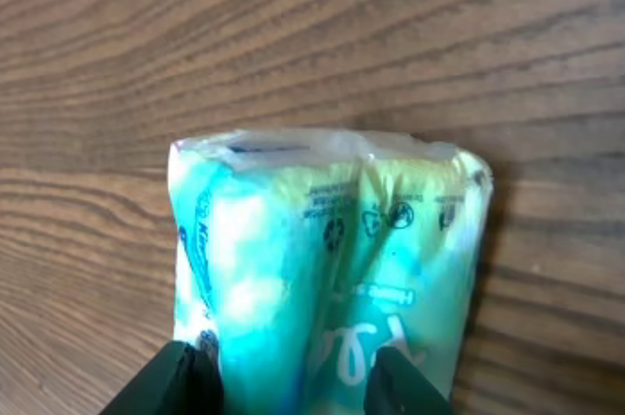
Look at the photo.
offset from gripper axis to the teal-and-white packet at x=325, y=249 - right by 7 mm, up by 26 mm
